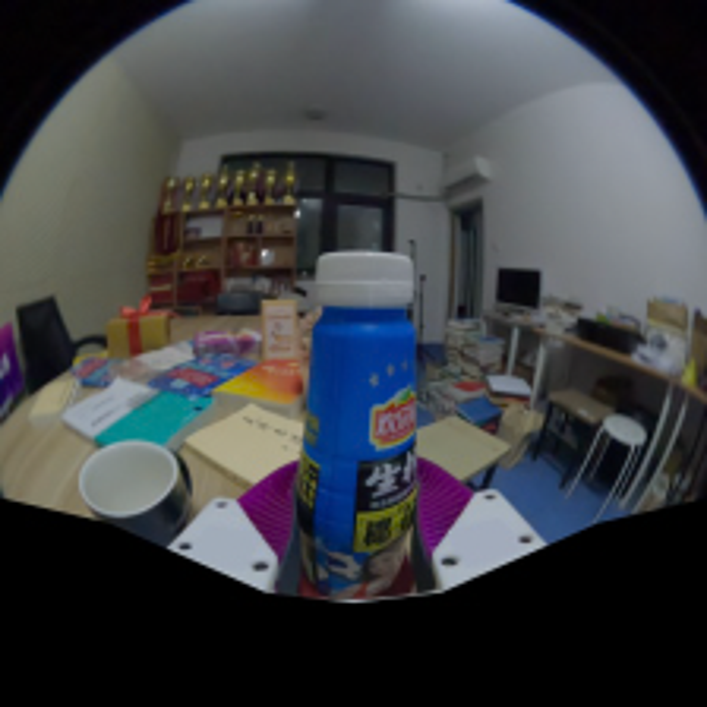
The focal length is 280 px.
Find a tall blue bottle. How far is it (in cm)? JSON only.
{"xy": [361, 411], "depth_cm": 8.4}
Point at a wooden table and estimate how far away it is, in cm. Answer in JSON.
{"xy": [206, 471], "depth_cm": 25.3}
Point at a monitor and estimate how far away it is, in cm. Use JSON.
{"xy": [522, 288], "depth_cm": 217.4}
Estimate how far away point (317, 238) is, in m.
3.20
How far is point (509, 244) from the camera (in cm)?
229.7
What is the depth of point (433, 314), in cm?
379.9
